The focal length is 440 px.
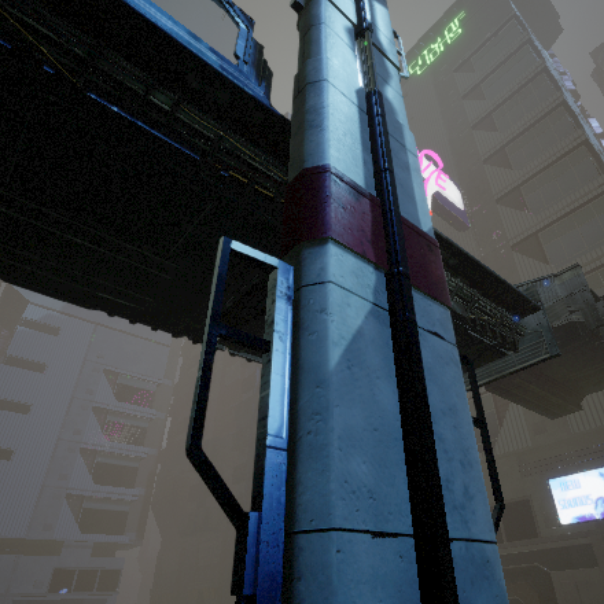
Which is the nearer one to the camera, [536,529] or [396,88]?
[396,88]

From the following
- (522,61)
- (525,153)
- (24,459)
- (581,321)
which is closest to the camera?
(581,321)

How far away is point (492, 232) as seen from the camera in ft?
130

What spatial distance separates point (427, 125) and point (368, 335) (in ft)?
190

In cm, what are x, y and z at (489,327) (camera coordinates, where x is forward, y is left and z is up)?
(956, -431, -58)

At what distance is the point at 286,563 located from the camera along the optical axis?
2.80 metres

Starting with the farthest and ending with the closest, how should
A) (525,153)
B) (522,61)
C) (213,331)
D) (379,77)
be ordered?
(522,61) → (525,153) → (379,77) → (213,331)

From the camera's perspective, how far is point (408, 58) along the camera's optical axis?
65.6 meters

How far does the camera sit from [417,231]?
5.50 metres

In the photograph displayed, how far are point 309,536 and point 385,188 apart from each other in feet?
13.1

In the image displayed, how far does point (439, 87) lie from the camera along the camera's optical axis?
55.8 m

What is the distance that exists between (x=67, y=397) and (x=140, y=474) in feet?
51.3

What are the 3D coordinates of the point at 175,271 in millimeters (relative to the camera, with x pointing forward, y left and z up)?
(7959, 2138, 529)

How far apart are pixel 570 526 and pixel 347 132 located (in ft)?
100

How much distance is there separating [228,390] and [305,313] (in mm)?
69681

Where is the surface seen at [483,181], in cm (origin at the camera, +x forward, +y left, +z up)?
(4303, -1865, 1223)

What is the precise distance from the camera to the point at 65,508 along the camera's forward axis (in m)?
59.7

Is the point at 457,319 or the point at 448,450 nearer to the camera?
the point at 448,450

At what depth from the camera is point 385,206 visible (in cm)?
517

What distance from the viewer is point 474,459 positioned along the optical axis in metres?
4.04

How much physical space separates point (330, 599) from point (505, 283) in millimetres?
8244

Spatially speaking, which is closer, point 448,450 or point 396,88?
point 448,450

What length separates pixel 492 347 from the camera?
9949mm
